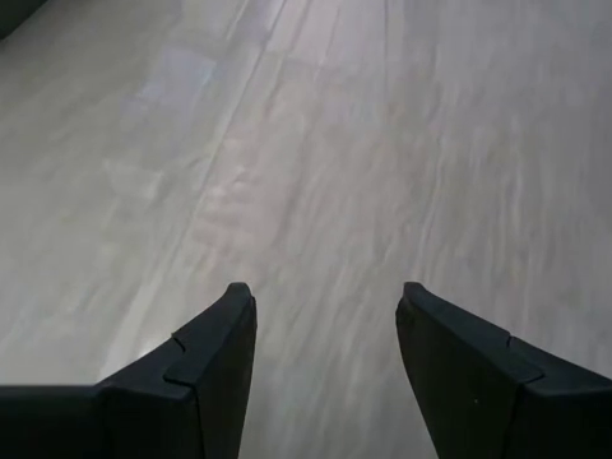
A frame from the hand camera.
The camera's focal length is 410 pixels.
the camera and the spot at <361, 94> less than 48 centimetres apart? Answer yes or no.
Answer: Yes
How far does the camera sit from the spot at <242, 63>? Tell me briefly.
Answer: Roughly 20.4 centimetres from the viewpoint.
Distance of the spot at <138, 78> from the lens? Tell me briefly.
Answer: 18.8 centimetres or so.
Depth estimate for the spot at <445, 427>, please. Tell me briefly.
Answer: The spot at <445, 427> sits about 8.1 centimetres away.
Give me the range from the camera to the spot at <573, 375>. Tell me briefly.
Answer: I'd estimate 6.2 centimetres.
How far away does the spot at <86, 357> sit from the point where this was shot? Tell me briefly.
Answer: That's 12.8 centimetres.
